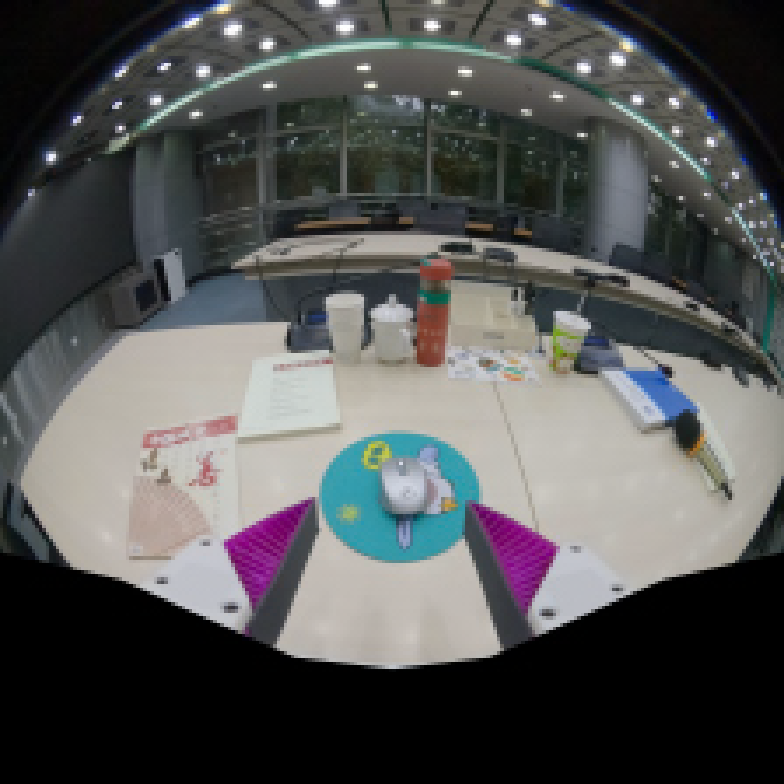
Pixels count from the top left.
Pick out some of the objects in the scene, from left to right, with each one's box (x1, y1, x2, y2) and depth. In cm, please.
red and white booklet: [126, 416, 238, 560], 39.3 cm
white paper document: [238, 350, 340, 438], 56.2 cm
round teal mouse pad: [318, 434, 480, 564], 39.8 cm
white lidded mug: [326, 294, 364, 364], 58.7 cm
white paper cup: [326, 294, 364, 326], 58.1 cm
white paper cup: [329, 322, 364, 364], 62.5 cm
white lidded mug: [371, 294, 413, 364], 59.8 cm
silver computer mouse: [378, 458, 427, 518], 37.3 cm
red bottle: [416, 259, 455, 368], 54.8 cm
sticker sheet: [448, 346, 539, 385], 67.6 cm
green and white cup: [550, 312, 592, 374], 57.2 cm

